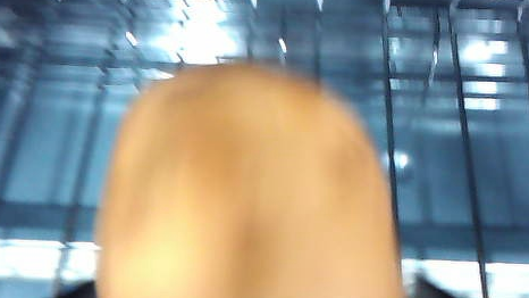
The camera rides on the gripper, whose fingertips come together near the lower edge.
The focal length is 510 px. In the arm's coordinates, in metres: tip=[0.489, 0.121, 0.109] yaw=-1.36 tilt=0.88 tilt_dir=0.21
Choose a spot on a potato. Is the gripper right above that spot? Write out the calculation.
Potato: at (251, 256)
Where the gripper would land: (268, 283)
Gap right in the image ≈ -0.004 m
Gap up in the image ≈ -0.013 m (measured parallel to the ground, though from here the point appears above the landing spot)
Image right, in the arm's axes = (cos(yaw), sin(yaw)) = (cos(-1.36), sin(-1.36)) = (0.209, -0.978)
Image up, in the arm's axes = (-sin(yaw), cos(yaw)) = (0.978, 0.209)
Move = gap right · image right + gap up · image up = -0.004 · (0.209, -0.978) + (-0.013) · (0.978, 0.209) = (-0.014, 0.001) m
New position = tip + move = (0.489, 0.121) + (-0.014, 0.001) = (0.475, 0.122) m
Length of the move = √((-0.014)² + 0.001²) = 0.014 m
Lined up (within 0.02 m)? 0.014 < 0.02, so yes
